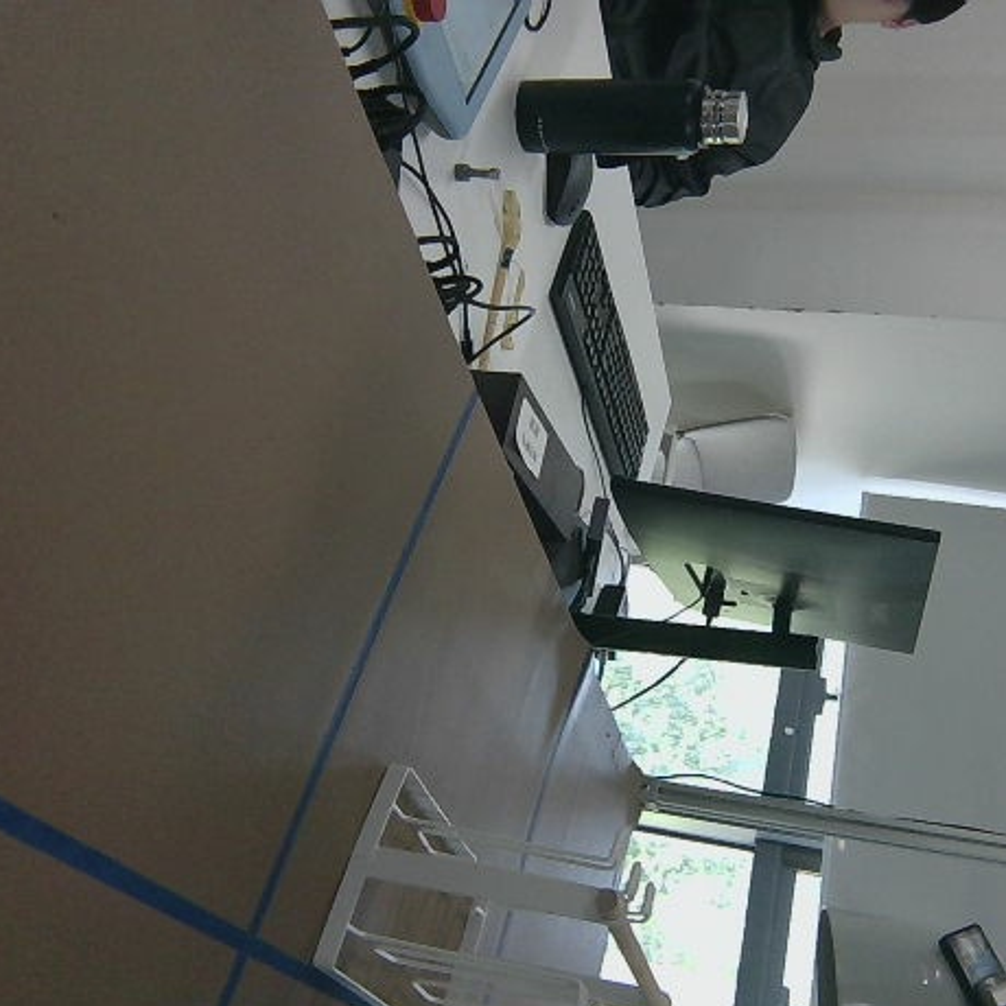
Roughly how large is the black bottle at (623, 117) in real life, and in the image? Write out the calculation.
True size ≈ 22.9 cm
Edge pixels: (517, 117), (746, 117)
Size in the image = 746 − 517 = 229 px
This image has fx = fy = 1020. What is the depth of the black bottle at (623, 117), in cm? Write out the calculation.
Distance from the camera = focal length × true size ÷ size in the image = 1020 × 22.9 ÷ 229 = 102.0 cm
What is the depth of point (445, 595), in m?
0.74
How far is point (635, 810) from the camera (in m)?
1.35
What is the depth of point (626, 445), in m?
1.47
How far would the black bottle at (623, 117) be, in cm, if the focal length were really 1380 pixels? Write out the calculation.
Distance from the camera = focal length × true size ÷ size in the image = 1380 × 22.9 ÷ 229 = 138.0 cm
